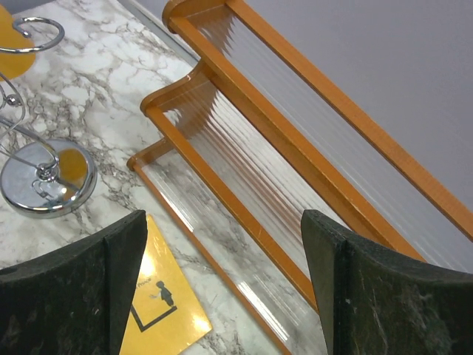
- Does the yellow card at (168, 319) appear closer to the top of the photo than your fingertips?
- No
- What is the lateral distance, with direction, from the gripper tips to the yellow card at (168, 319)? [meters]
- Left 0.099 m
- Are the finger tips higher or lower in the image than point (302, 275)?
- Higher
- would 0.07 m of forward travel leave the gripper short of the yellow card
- No
